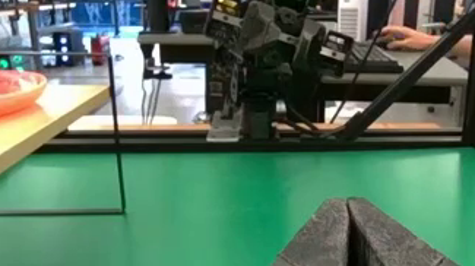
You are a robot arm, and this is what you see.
Prompt: Forward gap along the approach axis between gripper tips and the orange plate at (9, 94)?
Response: Around 270mm

